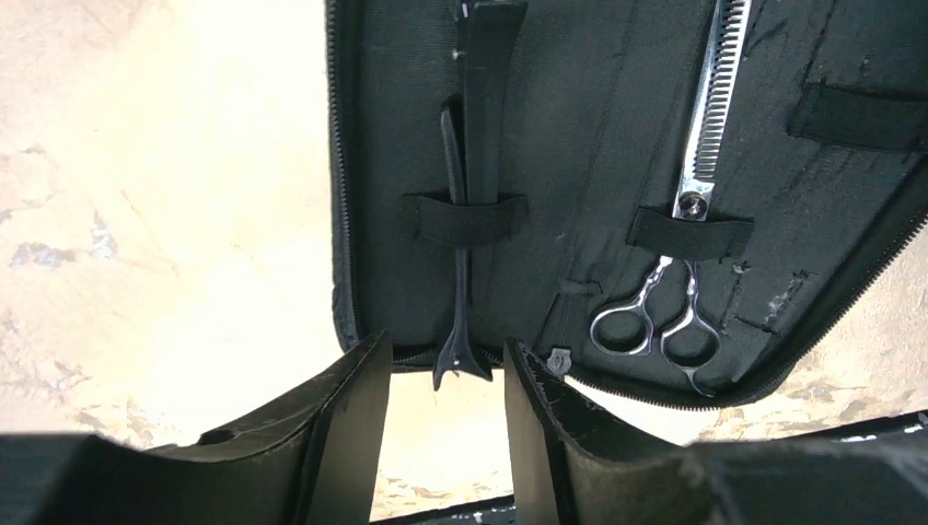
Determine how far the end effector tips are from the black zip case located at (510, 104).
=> 8.0 cm
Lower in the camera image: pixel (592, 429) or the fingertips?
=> pixel (592, 429)
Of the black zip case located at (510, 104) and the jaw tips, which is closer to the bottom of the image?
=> the jaw tips
